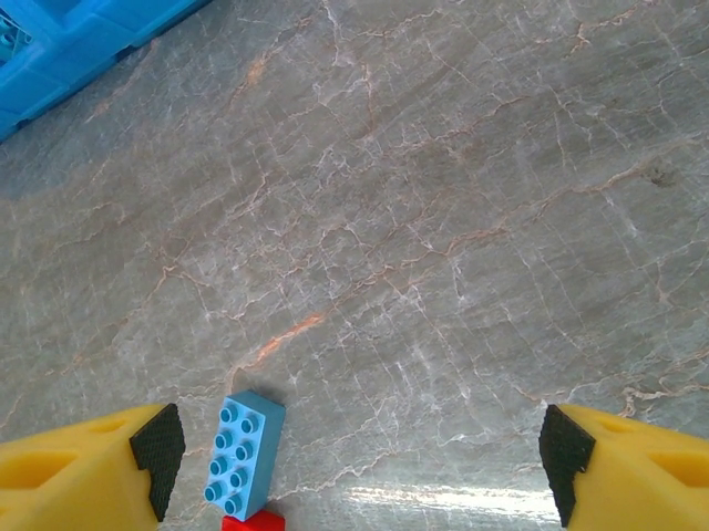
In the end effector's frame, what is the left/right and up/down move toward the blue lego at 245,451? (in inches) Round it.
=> left: 3, down: 5
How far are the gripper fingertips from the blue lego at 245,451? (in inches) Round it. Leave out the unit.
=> 7
